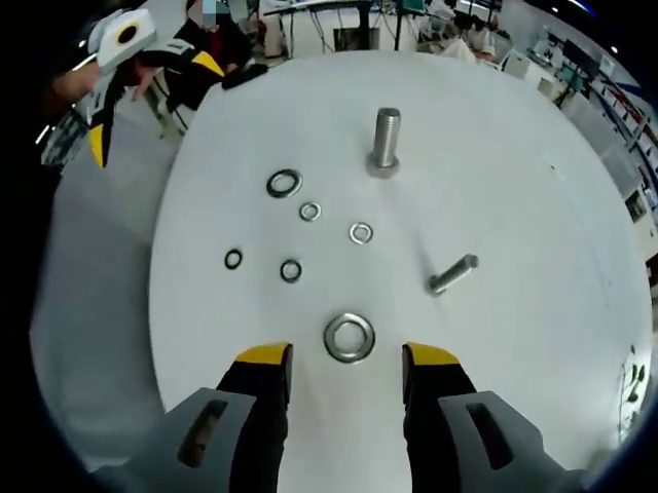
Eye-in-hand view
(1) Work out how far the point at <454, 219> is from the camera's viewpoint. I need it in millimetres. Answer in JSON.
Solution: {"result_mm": 176}
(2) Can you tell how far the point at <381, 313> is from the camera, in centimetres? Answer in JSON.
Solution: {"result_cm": 14.9}
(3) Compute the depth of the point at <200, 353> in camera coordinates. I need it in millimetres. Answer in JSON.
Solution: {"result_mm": 141}
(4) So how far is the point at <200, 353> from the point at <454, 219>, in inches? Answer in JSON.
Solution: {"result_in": 9.9}
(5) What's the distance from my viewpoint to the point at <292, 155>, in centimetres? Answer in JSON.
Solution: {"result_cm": 21.7}
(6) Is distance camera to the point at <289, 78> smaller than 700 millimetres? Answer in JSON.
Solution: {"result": true}
